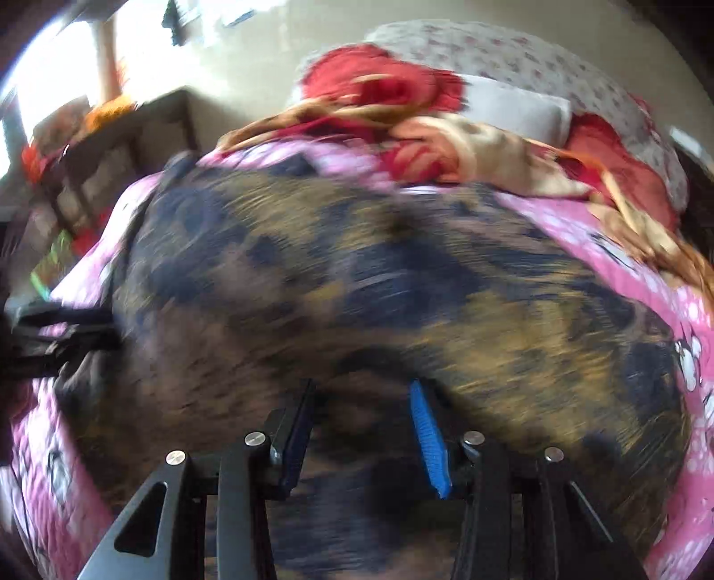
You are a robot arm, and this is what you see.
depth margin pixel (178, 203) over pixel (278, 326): 45 mm
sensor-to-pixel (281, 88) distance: 891 mm
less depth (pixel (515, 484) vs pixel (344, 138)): pixel (515, 484)
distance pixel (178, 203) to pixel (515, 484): 262 mm
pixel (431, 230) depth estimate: 140 mm
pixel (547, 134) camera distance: 404 mm
